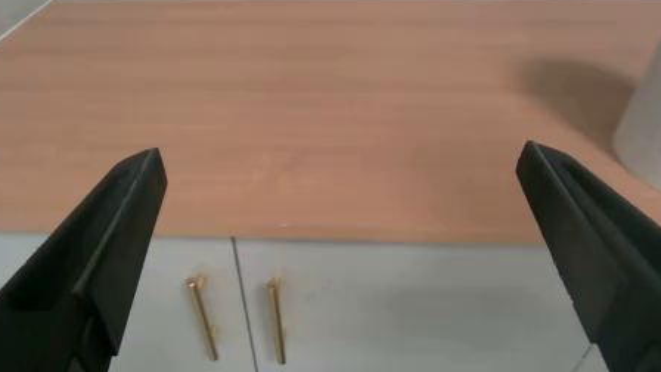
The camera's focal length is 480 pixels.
Which of these two is further from the camera: the point at (503,52), the point at (201,93)? point at (503,52)
depth check: the point at (233,111) vs the point at (146,49), which is farther point at (146,49)
Distance from camera: which is greater, the point at (177,189) or the point at (356,343)? point at (356,343)
At what distance from the camera does the point at (515,14) appear? Measure in cm. 85.0
What's the as-the-crow-flies distance from the point at (146,49) to the point at (515,14)? Measure in cm. 63.1
how far the point at (233,111) from the point at (356,343)
Measure in cm. 32.4
